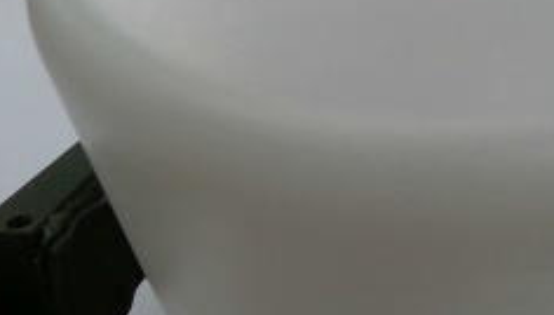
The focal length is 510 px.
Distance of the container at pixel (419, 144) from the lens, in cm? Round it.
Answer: 4
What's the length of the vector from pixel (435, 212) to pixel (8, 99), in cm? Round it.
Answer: 25
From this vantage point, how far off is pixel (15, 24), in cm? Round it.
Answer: 30
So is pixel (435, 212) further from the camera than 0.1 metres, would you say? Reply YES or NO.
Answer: NO
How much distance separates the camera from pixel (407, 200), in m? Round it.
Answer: 0.04
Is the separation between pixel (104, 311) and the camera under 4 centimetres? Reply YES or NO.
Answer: NO
